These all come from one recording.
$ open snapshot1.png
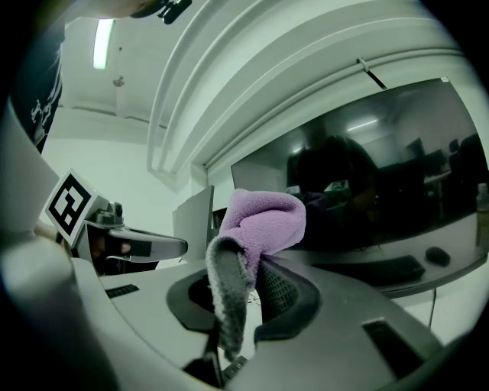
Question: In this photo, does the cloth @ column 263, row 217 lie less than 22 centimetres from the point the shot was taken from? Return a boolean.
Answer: true

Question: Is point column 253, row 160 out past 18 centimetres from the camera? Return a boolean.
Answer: true

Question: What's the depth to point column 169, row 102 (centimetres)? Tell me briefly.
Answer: About 160.9 centimetres from the camera.

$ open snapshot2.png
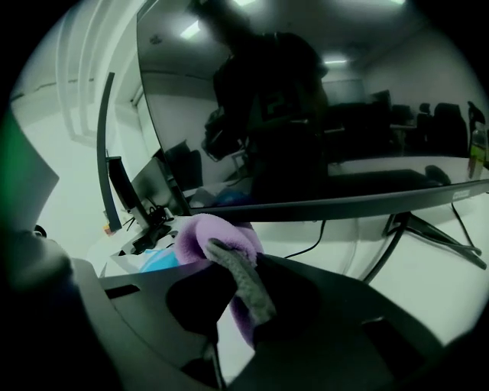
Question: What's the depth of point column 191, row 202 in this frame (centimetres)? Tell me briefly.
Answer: Approximately 13.3 centimetres.

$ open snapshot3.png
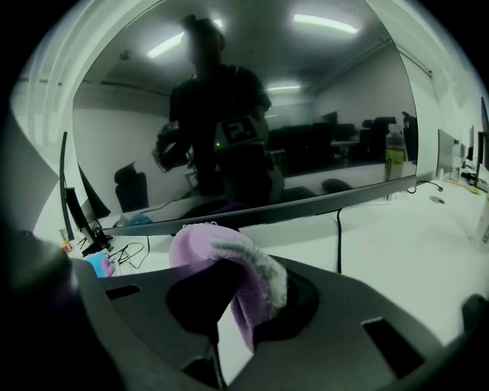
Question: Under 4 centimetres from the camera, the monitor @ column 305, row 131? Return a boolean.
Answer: false

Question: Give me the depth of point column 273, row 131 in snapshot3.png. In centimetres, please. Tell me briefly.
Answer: Depth: 8.6 centimetres.

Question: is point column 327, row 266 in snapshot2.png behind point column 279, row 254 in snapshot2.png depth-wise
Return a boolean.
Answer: false

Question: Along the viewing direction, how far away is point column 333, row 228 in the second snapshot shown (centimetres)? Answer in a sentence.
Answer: The camera is 19.7 centimetres from point column 333, row 228 in the second snapshot shown.

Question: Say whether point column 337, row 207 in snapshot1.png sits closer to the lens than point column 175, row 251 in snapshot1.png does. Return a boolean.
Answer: false

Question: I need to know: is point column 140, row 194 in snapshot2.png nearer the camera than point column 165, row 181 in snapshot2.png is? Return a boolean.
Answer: false

